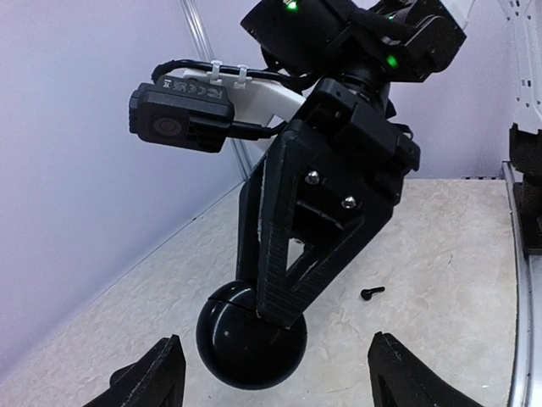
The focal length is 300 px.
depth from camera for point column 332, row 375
It's 27.6 centimeters away.
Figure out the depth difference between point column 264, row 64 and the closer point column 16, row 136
30.3 centimeters, approximately.
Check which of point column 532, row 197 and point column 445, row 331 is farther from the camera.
Point column 532, row 197 lies farther out.
